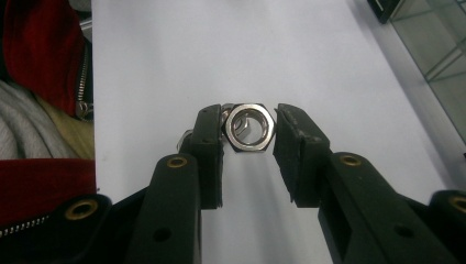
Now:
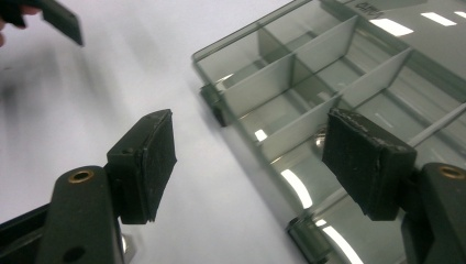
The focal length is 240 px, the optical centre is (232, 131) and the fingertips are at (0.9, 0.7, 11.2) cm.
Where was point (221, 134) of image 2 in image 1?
[373, 32]
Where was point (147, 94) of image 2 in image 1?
out of view
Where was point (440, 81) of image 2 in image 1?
out of view
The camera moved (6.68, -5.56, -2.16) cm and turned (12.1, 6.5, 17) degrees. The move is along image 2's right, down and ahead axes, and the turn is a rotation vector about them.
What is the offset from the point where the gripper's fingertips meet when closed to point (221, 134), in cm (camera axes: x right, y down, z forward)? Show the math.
In image 1: (373, 32)
Lens distortion: small
Without the rotation = (373, 32) rotated by (-12.1, -6.5, -17) degrees = (307, 62)
Disparity in x = 307 - 221 = 86 px
Pixels from centre = 307 - 232 = 75 px
Depth = (focal length × move right - pixels from centre × move ahead) / disparity = (240 × 6.68 - 75 × (-2.16)) / 86 = (1603.2 - (-162)) / 86 = 1765.2 / 86 = 20.5 cm
Right of the camera = (x - centre x) × depth / focal length = (221 - 232) × 20.5 / 240 = -0.9 cm
Down from the camera = (y - centre y) × depth / focal length = (134 - 131) × 20.5 / 240 = 0.3 cm
Offset = (right, down, depth) - fingertips = (-0.9, 0.3, 20.5) - (0.9, 0.7, 11.2) = (-1.8, -0.4, 9.3) cm
Is that point where the fingertips would close? no
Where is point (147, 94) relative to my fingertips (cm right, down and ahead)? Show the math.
In image 1: out of view, so can't triangulate
Depth by eye ≈ 23.8 cm
Right of the camera = (x - centre x) × depth / focal length = (147 - 232) × 23.8 / 240 = -8.4 cm
Down from the camera = (y - centre y) × depth / focal length = (94 - 131) × 23.8 / 240 = -3.7 cm
Offset = (right, down, depth) - fingertips = (-8.4, -3.7, 23.8) - (0.9, 0.7, 11.2) = (-9.3, -4.4, 12.6) cm
Is that point where the fingertips would close? no
